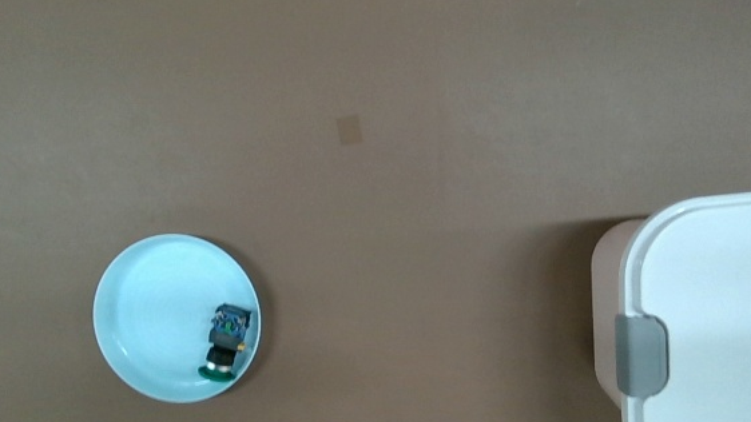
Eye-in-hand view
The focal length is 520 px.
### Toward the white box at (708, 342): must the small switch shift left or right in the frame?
right

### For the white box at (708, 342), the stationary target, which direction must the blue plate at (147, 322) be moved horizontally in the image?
right

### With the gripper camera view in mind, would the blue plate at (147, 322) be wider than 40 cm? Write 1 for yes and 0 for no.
0

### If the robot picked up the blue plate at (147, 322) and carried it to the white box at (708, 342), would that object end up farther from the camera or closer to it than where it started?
closer

